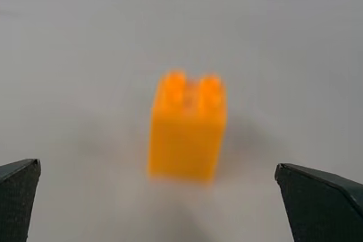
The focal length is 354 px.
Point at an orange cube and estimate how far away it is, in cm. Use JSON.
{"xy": [188, 126], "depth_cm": 16.0}
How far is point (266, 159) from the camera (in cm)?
18.3
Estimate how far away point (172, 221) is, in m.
0.155
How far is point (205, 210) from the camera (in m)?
0.159
